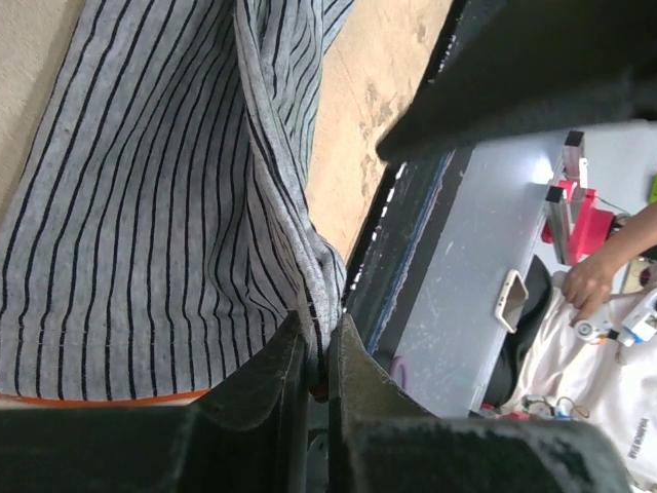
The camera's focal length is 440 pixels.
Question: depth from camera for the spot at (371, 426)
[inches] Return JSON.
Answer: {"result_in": 1.3}

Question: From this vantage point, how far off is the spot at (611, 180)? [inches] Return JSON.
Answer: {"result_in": 89.0}

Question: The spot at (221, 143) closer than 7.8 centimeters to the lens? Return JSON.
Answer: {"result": false}

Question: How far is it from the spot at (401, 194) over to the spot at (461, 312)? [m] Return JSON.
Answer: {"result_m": 0.250}

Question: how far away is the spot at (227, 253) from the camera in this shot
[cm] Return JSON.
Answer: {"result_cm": 19.1}

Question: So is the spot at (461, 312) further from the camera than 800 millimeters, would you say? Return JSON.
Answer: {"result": false}

